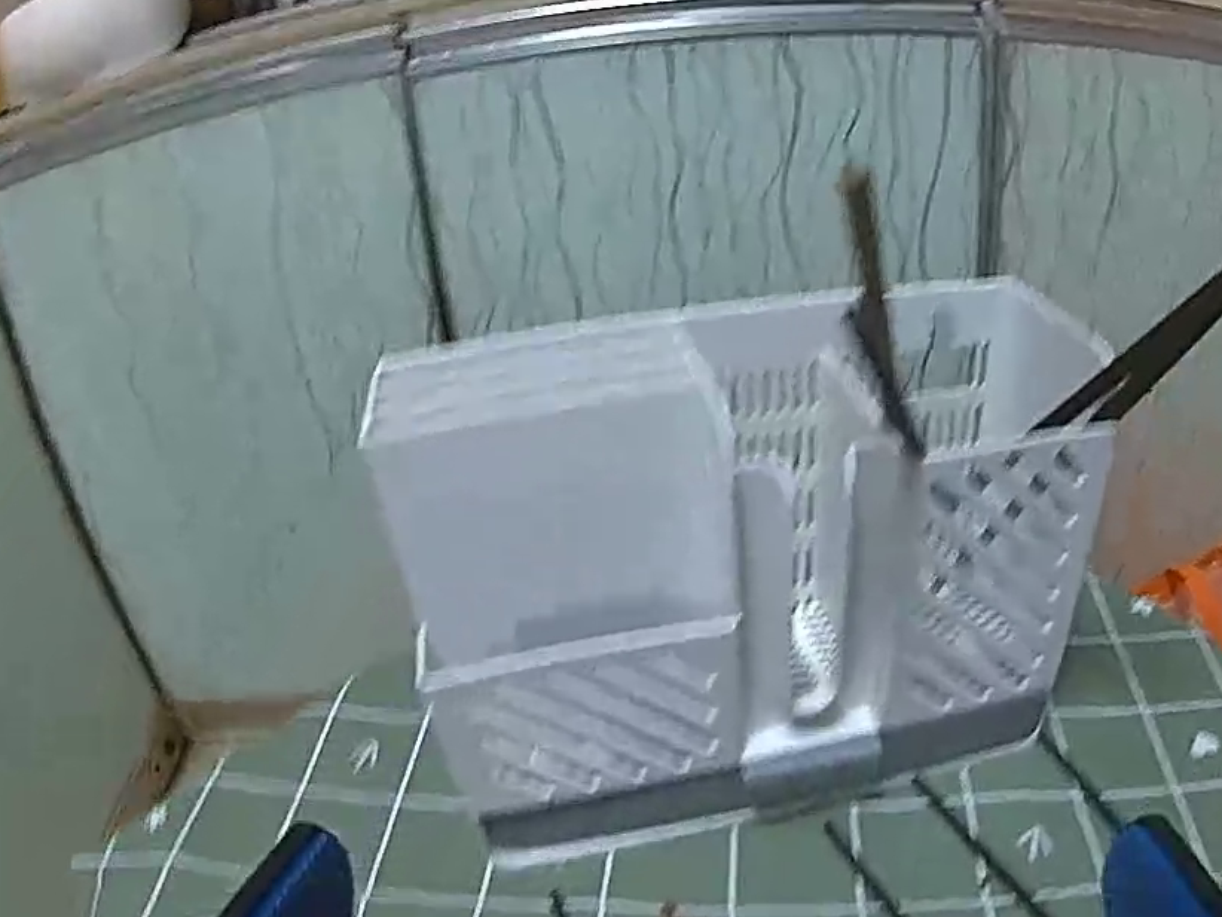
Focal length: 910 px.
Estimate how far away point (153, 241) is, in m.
0.637
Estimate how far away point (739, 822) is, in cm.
36.1
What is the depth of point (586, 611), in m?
0.297
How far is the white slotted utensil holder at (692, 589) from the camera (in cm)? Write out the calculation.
True span ≈ 23.8 cm
Edges: (417, 617), (1103, 497)
Span in the image = sqrt((1103 - 417)^2 + (617 - 497)^2) = 696 px
Distance from the camera = focal length * true span / span in the image = 910 * 23.8 / 696 = 31.1 cm
